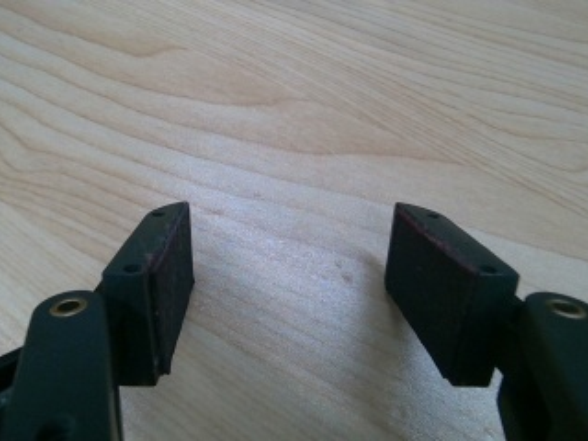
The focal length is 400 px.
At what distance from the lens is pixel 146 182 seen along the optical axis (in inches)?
4.96

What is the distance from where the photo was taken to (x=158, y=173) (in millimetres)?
128

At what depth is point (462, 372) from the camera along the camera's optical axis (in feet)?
0.252

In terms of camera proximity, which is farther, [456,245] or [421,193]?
[421,193]

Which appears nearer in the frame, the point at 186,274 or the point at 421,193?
the point at 186,274

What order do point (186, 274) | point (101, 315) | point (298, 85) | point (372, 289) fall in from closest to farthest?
point (101, 315)
point (186, 274)
point (372, 289)
point (298, 85)

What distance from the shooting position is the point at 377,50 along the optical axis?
162mm

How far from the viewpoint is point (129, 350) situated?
6.7 centimetres

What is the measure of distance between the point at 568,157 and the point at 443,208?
5.1 cm

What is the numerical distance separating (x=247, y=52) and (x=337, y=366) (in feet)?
0.397

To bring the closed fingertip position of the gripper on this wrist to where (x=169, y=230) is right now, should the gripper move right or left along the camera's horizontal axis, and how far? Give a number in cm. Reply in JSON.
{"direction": "left", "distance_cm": 2.4}

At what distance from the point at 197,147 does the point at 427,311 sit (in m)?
0.089

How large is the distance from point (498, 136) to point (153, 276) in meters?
0.129

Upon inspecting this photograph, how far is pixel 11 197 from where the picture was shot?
0.120m

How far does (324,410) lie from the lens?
9.9 cm

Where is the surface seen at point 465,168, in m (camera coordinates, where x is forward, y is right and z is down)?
(0.138, 0.057, -0.017)

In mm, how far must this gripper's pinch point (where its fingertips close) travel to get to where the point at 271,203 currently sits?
19

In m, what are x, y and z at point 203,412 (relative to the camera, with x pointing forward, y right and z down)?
(0.096, -0.022, 0.047)

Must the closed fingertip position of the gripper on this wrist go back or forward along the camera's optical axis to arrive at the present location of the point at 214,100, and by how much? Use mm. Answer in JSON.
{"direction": "forward", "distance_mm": 32}

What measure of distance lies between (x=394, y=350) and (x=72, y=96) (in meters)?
0.138

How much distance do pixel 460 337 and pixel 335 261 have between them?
4.9 centimetres

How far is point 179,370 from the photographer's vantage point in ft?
0.330

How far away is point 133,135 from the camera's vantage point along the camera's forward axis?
13.4 cm

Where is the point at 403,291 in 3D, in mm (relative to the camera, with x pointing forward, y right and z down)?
(97, 26, 17)

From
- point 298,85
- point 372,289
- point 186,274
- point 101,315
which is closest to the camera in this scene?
point 101,315

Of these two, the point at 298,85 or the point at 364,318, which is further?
the point at 298,85

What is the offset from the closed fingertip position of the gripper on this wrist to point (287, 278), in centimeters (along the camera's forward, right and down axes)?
(0.2, -0.1, 1.0)
